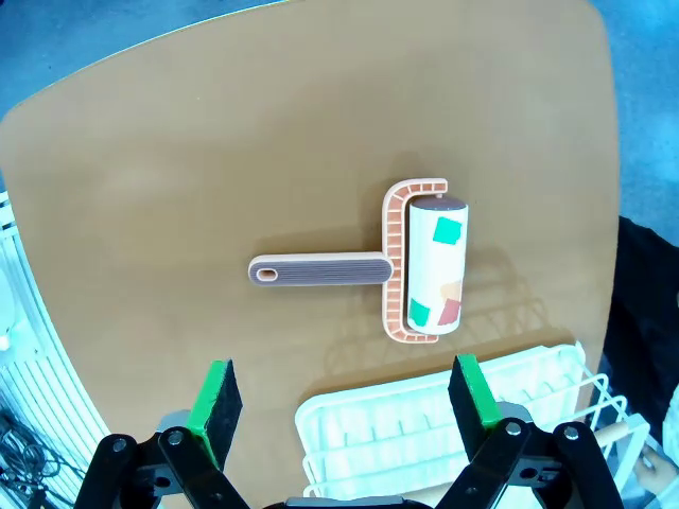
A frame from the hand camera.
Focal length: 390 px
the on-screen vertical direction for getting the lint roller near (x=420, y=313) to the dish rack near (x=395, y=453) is down
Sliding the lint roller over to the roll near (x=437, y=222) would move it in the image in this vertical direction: up.
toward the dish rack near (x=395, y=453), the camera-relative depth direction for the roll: farther
